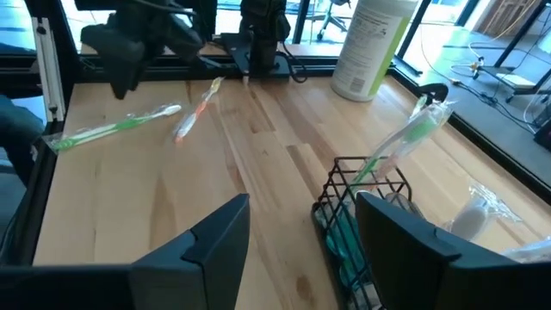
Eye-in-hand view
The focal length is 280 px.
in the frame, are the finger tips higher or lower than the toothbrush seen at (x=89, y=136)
lower
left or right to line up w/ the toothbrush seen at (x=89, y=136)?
left
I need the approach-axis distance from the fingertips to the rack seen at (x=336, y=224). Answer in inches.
6.5 inches
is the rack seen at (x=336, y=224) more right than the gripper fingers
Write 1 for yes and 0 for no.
1
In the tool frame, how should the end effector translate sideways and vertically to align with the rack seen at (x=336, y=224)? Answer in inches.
right 2.0 inches; down 4.9 inches
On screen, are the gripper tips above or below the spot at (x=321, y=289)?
above
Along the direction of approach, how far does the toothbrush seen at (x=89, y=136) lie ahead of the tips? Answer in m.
0.279 meters
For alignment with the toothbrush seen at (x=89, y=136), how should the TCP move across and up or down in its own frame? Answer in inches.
left 11.2 inches; down 2.3 inches
